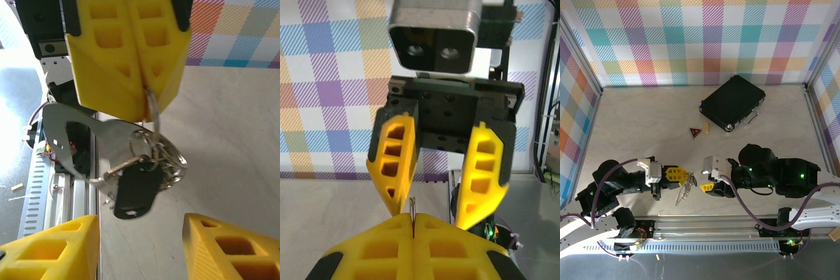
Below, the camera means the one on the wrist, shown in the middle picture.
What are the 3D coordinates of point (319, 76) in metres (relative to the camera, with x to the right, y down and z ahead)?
(-0.338, -0.215, 0.755)

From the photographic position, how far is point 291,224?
0.61 m

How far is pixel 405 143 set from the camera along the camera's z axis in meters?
0.15

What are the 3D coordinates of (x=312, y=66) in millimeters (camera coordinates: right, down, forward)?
(-357, -245, 744)

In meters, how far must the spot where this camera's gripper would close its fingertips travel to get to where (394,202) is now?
0.04

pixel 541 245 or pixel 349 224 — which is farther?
pixel 349 224

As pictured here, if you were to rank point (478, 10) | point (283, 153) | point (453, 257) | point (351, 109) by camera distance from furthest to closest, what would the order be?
point (283, 153), point (351, 109), point (478, 10), point (453, 257)

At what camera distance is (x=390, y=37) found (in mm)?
113

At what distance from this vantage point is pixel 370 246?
2.77 inches

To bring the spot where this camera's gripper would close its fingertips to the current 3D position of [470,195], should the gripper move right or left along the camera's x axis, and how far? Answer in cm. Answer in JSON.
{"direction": "right", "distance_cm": 3.1}

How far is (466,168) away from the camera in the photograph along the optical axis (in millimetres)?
138

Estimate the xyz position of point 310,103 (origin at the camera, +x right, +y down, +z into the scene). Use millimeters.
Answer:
(-388, -129, 795)

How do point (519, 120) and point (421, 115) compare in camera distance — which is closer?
point (421, 115)

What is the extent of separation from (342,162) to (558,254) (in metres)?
0.72

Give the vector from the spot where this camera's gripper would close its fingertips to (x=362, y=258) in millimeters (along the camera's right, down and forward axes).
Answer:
(-13, -2, -29)

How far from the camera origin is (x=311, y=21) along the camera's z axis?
0.69 m

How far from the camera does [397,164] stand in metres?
0.15

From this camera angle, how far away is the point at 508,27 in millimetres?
104

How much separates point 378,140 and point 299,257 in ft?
1.69

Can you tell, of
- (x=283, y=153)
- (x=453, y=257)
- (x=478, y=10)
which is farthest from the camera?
(x=283, y=153)

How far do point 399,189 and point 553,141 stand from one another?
1095mm

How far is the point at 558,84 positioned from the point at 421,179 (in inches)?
21.22

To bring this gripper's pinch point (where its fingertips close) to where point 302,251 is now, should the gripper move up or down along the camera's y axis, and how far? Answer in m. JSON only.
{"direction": "down", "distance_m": 0.228}

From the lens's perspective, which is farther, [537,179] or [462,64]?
[537,179]

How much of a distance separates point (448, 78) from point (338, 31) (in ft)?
2.13

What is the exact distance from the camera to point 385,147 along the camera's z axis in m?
0.15

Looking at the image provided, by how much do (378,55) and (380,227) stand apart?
2.331 feet
